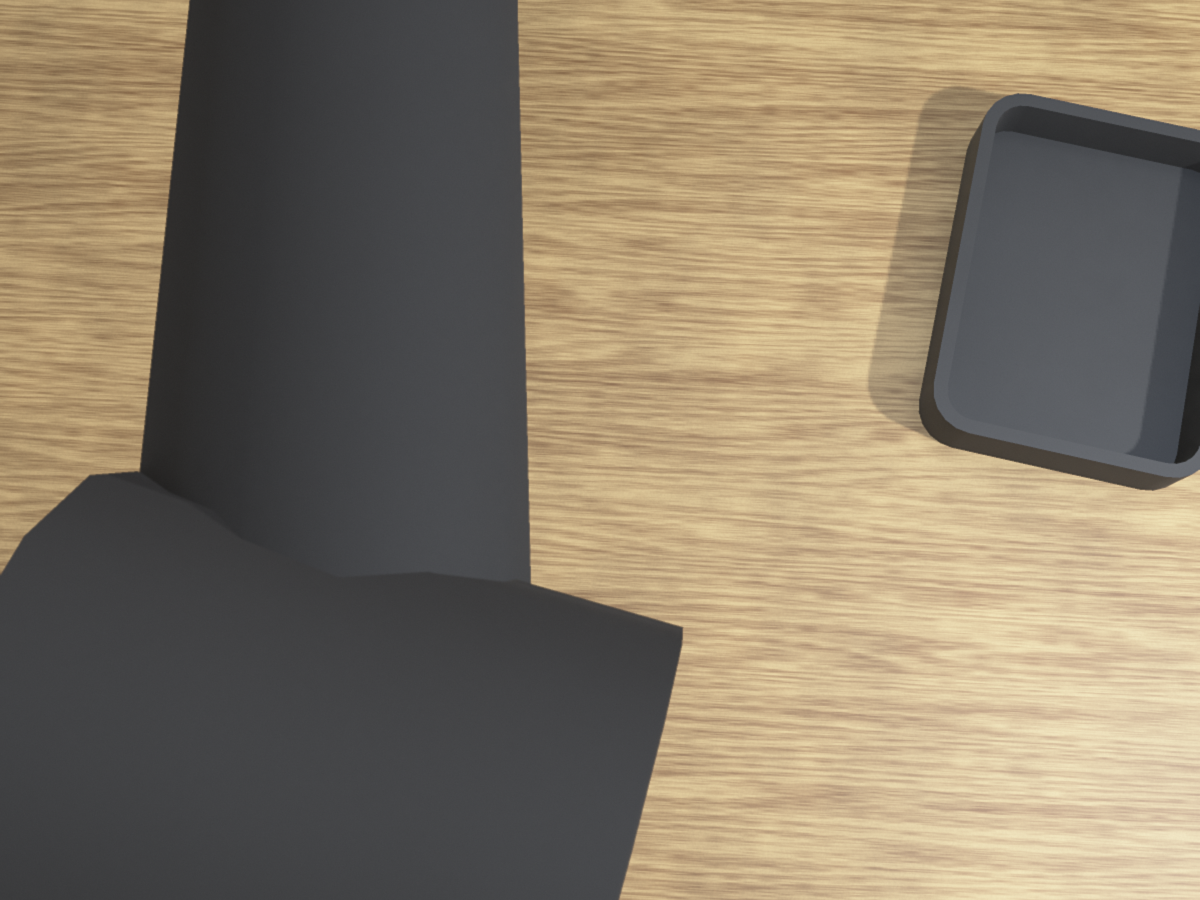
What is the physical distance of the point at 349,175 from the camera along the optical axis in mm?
211

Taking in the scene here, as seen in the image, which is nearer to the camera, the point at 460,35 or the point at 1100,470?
the point at 460,35

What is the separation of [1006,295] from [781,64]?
0.475 feet

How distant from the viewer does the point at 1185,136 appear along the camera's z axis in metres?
0.627

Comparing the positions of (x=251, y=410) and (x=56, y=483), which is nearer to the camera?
(x=251, y=410)

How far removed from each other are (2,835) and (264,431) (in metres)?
0.058

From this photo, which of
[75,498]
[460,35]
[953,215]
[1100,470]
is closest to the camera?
[75,498]

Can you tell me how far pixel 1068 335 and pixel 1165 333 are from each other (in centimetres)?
4.2

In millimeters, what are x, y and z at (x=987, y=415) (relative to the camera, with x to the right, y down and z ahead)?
(165, -15, 627)

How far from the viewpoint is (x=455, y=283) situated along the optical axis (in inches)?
8.34

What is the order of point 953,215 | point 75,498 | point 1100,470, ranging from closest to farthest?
point 75,498 < point 1100,470 < point 953,215

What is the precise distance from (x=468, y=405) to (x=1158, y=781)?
484 mm

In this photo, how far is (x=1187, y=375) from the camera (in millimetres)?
631

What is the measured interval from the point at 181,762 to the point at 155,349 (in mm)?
74

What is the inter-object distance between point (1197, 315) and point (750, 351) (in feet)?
0.636

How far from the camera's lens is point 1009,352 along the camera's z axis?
0.633 m

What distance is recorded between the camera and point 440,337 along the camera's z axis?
20.5 centimetres

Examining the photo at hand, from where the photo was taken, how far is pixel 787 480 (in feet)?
2.049

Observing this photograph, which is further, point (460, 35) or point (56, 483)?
point (56, 483)

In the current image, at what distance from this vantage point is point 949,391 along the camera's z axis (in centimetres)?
63.0

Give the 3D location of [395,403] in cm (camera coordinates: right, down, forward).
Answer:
(-2.7, -0.6, 19.8)

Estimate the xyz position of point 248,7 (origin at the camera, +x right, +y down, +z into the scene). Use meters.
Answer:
(-0.055, -0.069, 0.229)

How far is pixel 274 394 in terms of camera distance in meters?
0.195
